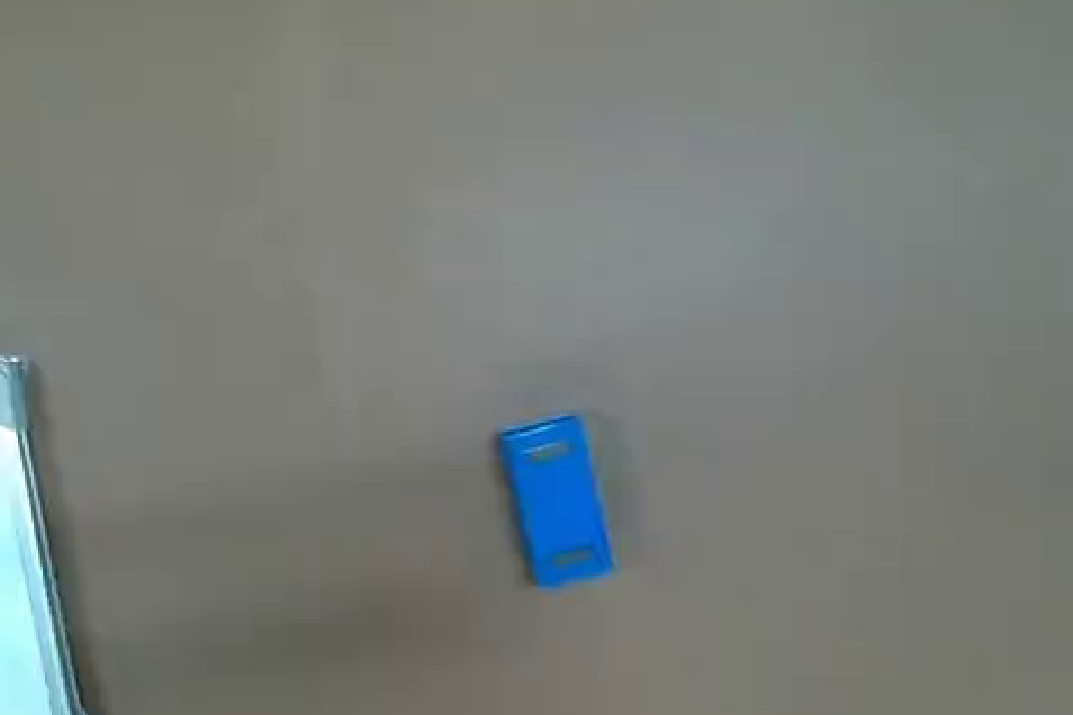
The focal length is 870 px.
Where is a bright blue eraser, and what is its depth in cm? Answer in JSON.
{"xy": [554, 500], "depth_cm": 57.4}
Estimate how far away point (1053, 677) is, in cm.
62.8
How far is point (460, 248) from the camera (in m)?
0.580
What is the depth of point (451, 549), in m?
0.607
